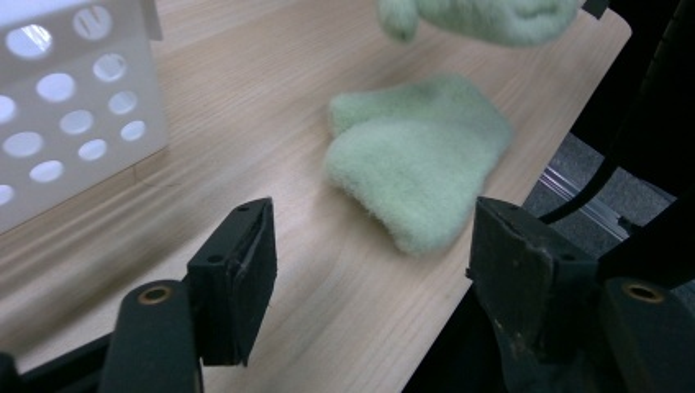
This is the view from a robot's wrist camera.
<question>What's the z-distance of the surface at (168, 64) from the camera (centimeters)? Digits only.</question>
<answer>18.2</answer>
<question>How far apart, point to point, are the surface at (387, 341) and the surface at (449, 311) (centimeters)? Digits only.</question>
<answer>3.2</answer>
<question>From the surface at (433, 195), how far is the surface at (168, 64) (centimeters)? Digits only.</question>
<answer>14.9</answer>
<question>i need the depth for the surface at (384, 176)
I need it in centimeters. Digits only.</question>
<answer>14.7</answer>
